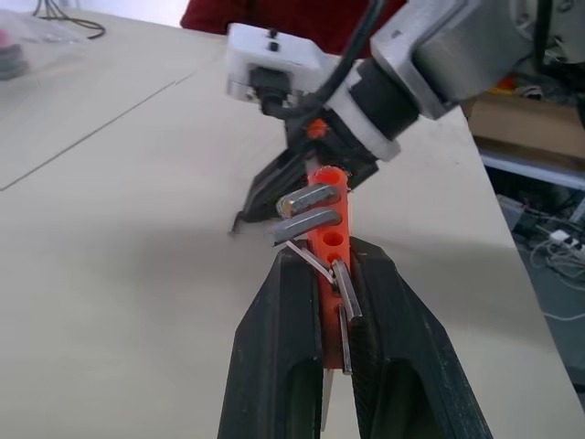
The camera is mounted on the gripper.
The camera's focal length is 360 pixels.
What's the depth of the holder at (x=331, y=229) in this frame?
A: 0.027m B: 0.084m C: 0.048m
B
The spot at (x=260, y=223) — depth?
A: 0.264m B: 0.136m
A
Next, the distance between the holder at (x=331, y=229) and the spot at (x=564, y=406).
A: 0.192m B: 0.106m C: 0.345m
A
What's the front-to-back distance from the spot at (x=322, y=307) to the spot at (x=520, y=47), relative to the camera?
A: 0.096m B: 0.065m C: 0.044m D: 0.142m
A
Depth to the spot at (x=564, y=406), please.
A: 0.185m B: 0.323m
A
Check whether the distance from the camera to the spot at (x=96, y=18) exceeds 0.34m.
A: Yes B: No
A
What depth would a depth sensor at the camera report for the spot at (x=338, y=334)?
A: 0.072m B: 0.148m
A
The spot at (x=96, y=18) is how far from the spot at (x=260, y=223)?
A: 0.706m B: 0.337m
A
